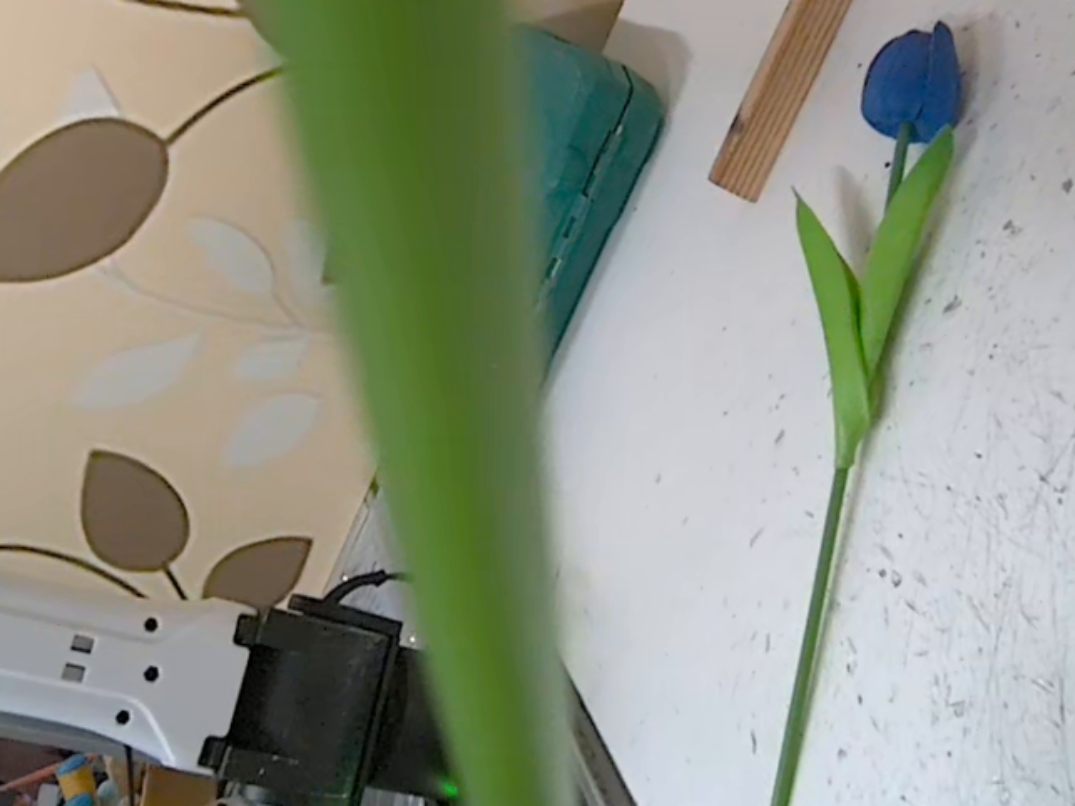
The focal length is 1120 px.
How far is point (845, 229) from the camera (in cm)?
46.2
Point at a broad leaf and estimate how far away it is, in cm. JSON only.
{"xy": [818, 243], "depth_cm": 44.2}
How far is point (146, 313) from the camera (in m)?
0.77
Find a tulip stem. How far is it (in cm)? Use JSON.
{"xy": [808, 668], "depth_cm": 40.5}
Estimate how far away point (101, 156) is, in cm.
72.2
